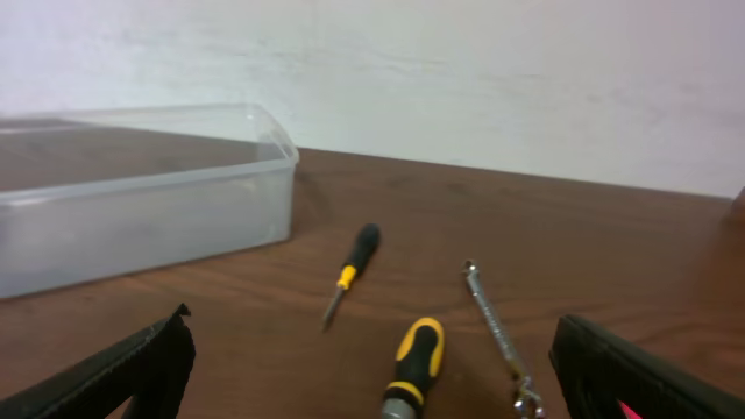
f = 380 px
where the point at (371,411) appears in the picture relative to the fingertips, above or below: below
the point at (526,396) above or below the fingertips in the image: below
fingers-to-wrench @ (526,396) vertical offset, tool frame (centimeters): 16 down
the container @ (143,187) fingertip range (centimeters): 27
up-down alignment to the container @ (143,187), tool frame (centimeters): 4 down
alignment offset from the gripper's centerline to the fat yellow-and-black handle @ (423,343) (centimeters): 4 right and 13 down
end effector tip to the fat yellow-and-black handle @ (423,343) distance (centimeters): 19
